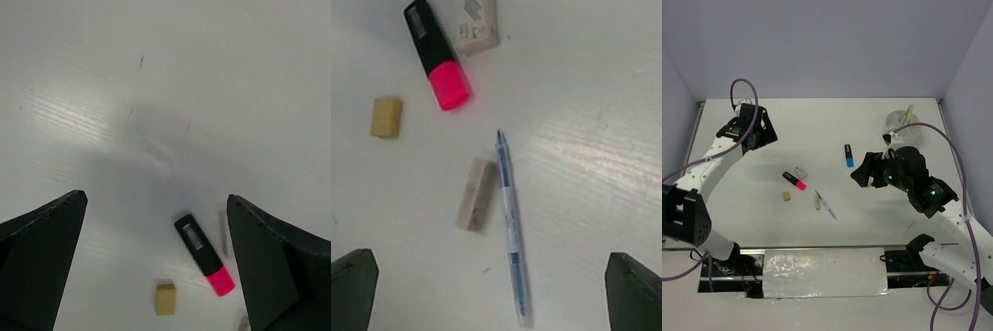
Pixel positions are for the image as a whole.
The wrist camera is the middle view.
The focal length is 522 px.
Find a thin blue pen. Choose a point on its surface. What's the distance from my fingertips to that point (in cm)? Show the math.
Where the fingertips would meet: pixel (487, 263), depth: about 14.9 cm
Thin blue pen: pixel (511, 224), depth: about 37.4 cm
Ahead = object depth - fingertip depth = 37.4 - 14.9 = 22.5 cm
Right of the fingertips: about 0.8 cm
Down from the fingertips: about 0.1 cm
Straight-line distance = sqrt(ahead^2 + right^2 + down^2) = sqrt(22.5^2 + 0.8^2 + 0.1^2) = 22.5 cm
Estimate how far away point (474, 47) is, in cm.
40.5
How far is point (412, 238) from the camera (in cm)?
42.3
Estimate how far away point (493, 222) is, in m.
0.389
